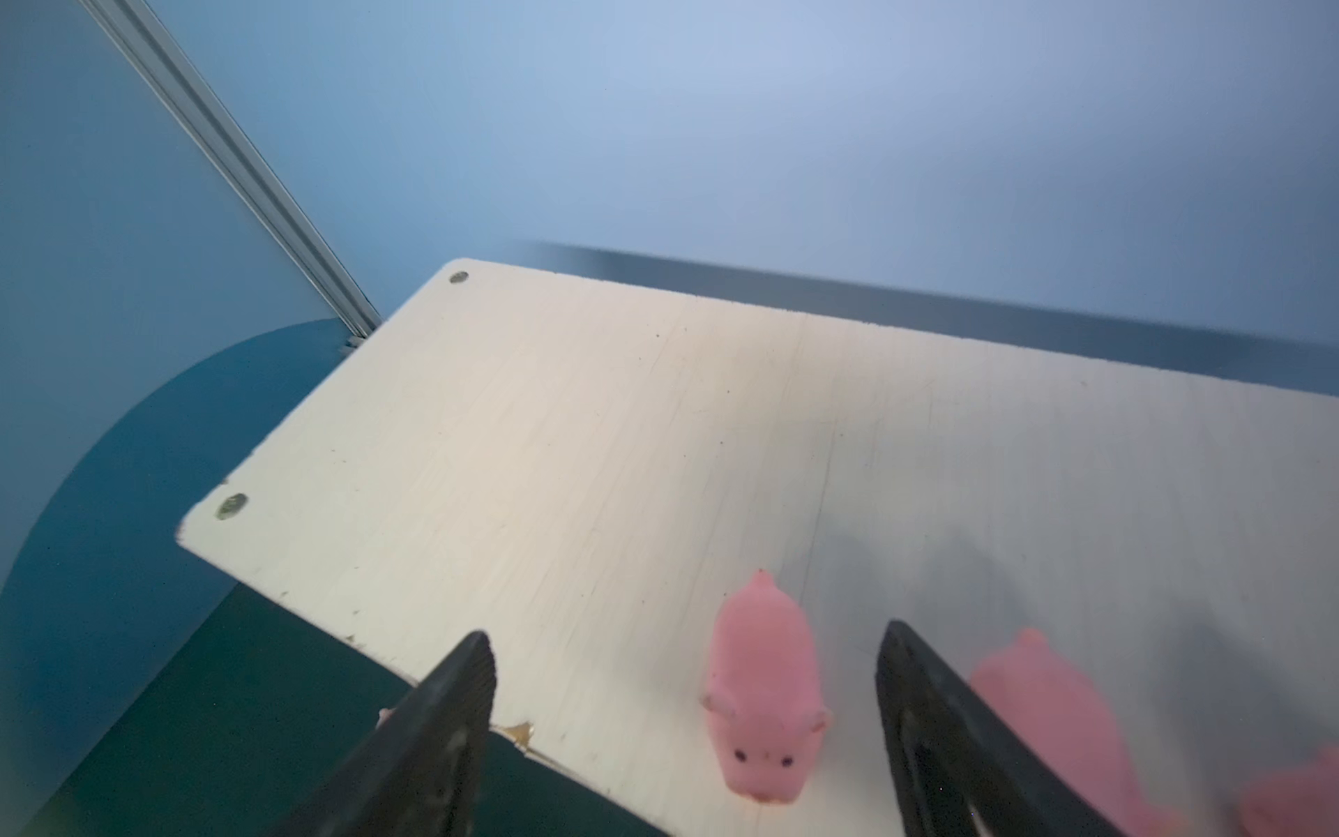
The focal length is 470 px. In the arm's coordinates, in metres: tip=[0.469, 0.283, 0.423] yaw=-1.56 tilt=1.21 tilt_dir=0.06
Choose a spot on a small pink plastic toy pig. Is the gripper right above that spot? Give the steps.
Small pink plastic toy pig: pixel (769, 716)
Spot straight below the gripper: (696, 713)
Offset right in the image: about 0.020 m
Offset up in the image: about -0.005 m
Image right, in the arm's axes = (cos(yaw), sin(yaw)) = (cos(-1.56), sin(-1.56)) = (0.011, -1.000)
Image up, in the arm's axes = (-sin(yaw), cos(yaw)) = (1.000, 0.011)
Move = offset right * image right + offset up * image up = 0.020 * (0.011, -1.000) + (-0.005) * (1.000, 0.011) = (-0.005, -0.020) m
Target = tip + move = (0.469, 0.283) + (-0.005, -0.020) = (0.464, 0.263) m
Distance to move = sqrt((-0.005)^2 + (-0.020)^2) = 0.021 m
Lined up (within 0.02 m)? 0.021 >= 0.02, so no
